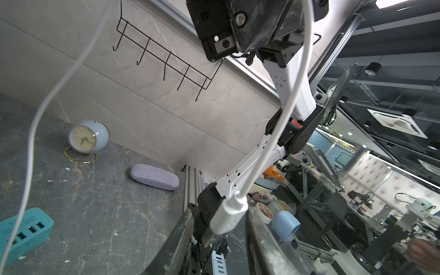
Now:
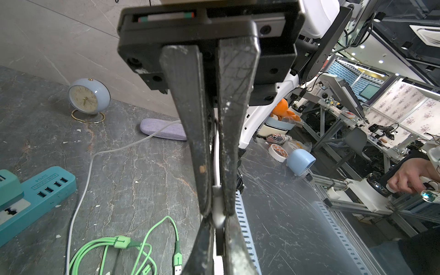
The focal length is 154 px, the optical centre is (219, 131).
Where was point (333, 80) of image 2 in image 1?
[311, 149]
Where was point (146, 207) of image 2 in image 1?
[121, 268]
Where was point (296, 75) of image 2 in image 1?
[282, 147]
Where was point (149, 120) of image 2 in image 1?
[141, 166]
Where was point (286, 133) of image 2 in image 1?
[271, 192]
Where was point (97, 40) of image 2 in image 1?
[110, 88]
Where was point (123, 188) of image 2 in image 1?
[100, 241]
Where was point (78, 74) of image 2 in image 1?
[81, 113]
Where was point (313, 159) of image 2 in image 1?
[298, 223]
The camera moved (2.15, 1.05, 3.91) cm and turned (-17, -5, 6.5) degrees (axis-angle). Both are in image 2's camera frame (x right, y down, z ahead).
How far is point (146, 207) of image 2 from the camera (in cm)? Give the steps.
Match in image 1: (121, 268)
Lens distortion: small, but non-square pixels can throw off triangulation
Estimated depth ≈ 32.4 cm
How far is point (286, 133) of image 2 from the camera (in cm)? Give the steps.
Match in image 1: (271, 192)
Lens distortion: small
Without the rotation = (271, 192) rotated by (17, 5, -6.5) degrees = (287, 138)
Disparity in y = 138 - 133 = 5 px, too small to triangulate
Estimated depth ≈ 84.6 cm
